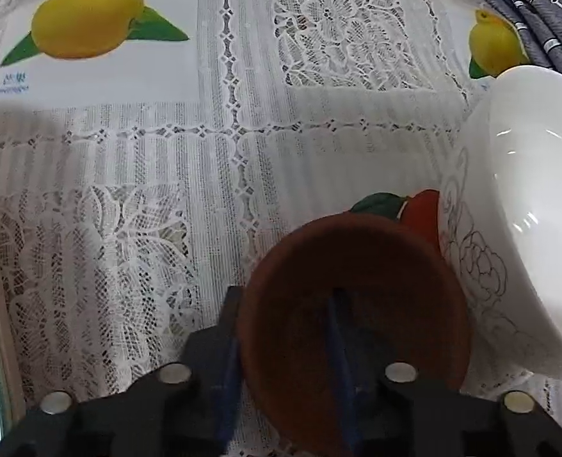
From where this photo was taken, how far away is pixel (296, 19) in centimeters? Round it.
=> 18 cm
Between pixel (486, 135) and pixel (43, 37), which is further from where the shot was taken?
=> pixel (43, 37)
Please tell me the depth of pixel (292, 29) as seen from the camera. Report lengths in centimeters. Round it.
=> 17 cm
Tell me the distance from the viewpoint to pixel (290, 413). Report lengths in centimeters. Round it.
=> 10 cm
